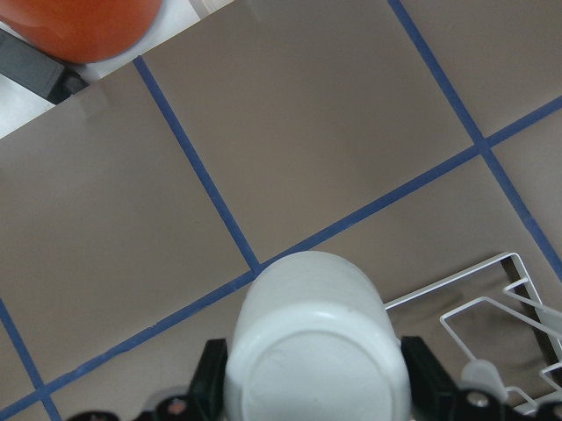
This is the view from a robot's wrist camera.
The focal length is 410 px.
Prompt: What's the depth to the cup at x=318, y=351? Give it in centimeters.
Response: ~12.5 cm

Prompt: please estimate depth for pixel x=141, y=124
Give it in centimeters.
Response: ~39.3 cm

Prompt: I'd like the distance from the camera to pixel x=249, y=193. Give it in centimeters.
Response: ~38.3 cm

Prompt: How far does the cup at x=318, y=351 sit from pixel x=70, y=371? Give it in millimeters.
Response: ~354 mm

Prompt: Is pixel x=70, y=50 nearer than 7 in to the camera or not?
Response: no

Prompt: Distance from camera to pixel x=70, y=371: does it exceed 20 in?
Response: no

